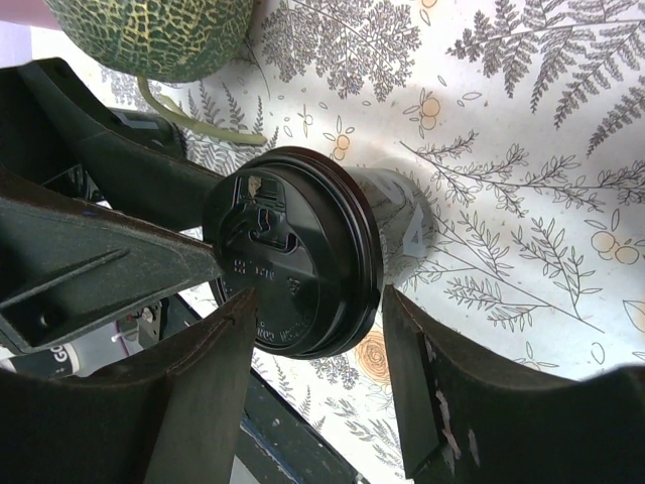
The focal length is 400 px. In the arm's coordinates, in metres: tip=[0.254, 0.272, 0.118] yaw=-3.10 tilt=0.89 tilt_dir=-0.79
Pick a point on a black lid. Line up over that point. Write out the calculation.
Black lid: pixel (289, 224)
Where the gripper would land: (319, 297)
Offset right in the picture: about -0.009 m
Offset up in the picture: about 0.027 m
Picture right, in the arm's axes = (cos(yaw), sin(yaw)) = (cos(-3.10), sin(-3.10)) = (-0.999, -0.042)
Picture up, in the arm's axes = (-sin(yaw), cos(yaw)) = (0.042, -0.999)
Move = offset right * picture right + offset up * picture up = -0.009 * (-0.999, -0.042) + 0.027 * (0.042, -0.999) = (0.010, -0.027) m
Goal = tip + move = (0.254, 0.272) + (0.010, -0.027) = (0.264, 0.245) m
Distance to move = sqrt(0.010^2 + (-0.027)^2) = 0.029 m
Lined up to begin with (within 0.02 m)? 0.029 >= 0.02, so no
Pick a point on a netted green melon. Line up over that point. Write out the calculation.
Netted green melon: pixel (166, 40)
Where the gripper would land: (319, 297)
Offset right in the picture: about -0.125 m
Offset up in the picture: about 0.108 m
Picture right, in the arm's axes = (cos(yaw), sin(yaw)) = (cos(-3.10), sin(-3.10)) = (-0.999, -0.042)
Picture up, in the arm's axes = (-sin(yaw), cos(yaw)) = (0.042, -0.999)
Move = offset right * picture right + offset up * picture up = -0.125 * (-0.999, -0.042) + 0.108 * (0.042, -0.999) = (0.129, -0.103) m
Goal = tip + move = (0.254, 0.272) + (0.129, -0.103) = (0.383, 0.169) m
Distance to move = sqrt(0.129^2 + (-0.103)^2) = 0.165 m
Lined up to begin with (within 0.02 m)? 0.165 >= 0.02, so no
